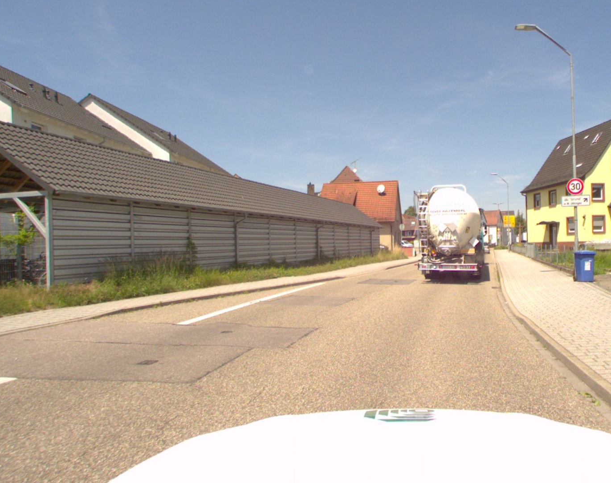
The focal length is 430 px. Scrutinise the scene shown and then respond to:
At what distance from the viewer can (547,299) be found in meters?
10.4

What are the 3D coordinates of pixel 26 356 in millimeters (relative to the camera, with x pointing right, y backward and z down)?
(-3800, -7007, 1604)

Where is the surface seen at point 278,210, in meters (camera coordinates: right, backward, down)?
(-1.20, -22.77, -1.55)

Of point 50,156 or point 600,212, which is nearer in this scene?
point 50,156

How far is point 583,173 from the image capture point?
34.3 m

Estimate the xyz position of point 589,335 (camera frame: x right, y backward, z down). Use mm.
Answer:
(4385, -5946, 1442)

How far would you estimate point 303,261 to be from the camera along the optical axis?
973 inches

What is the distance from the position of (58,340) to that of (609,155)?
4120cm

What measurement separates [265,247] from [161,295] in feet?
26.7

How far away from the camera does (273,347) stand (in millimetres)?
6844

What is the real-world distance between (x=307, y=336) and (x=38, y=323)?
5.48 metres

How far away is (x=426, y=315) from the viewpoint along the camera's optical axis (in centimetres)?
927

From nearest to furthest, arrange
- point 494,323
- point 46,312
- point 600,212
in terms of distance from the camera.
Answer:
point 494,323 → point 46,312 → point 600,212

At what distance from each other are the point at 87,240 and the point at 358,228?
2264cm

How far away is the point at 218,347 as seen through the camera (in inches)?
274

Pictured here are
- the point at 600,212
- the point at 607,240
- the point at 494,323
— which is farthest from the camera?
the point at 600,212

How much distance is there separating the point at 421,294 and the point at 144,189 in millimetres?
9621

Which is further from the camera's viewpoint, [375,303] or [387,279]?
[387,279]

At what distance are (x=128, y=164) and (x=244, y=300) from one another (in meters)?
7.52

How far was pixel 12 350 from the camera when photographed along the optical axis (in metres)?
7.40

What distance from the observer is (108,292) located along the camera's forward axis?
40.4 ft

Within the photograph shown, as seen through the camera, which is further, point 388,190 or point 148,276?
point 388,190

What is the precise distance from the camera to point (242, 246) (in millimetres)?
19653
